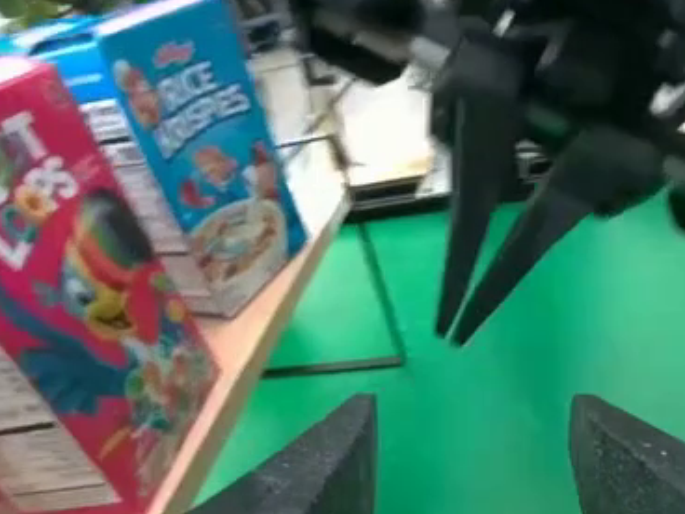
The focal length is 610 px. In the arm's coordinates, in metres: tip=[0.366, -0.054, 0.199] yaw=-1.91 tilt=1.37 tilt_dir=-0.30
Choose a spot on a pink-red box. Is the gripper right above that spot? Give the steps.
Pink-red box: pixel (25, 293)
Where the gripper would land: below the picture
Offset right in the picture ≈ -0.110 m
Offset up in the picture ≈ 0.049 m
Picture right, in the arm's axes = (cos(yaw), sin(yaw)) = (cos(-1.91), sin(-1.91)) = (-0.333, -0.943)
Picture up, in the arm's axes = (-sin(yaw), cos(yaw)) = (0.943, -0.333)
Move = offset right × picture right + offset up × picture up = -0.110 × (-0.333, -0.943) + 0.049 × (0.943, -0.333) = (0.083, 0.087) m
New position = tip + move = (0.366, -0.054) + (0.083, 0.087) = (0.449, 0.033) m
Distance to move = √(0.083² + 0.087²) = 0.120 m
Lined up (within 0.02 m)? 0.120 ≥ 0.02, so no
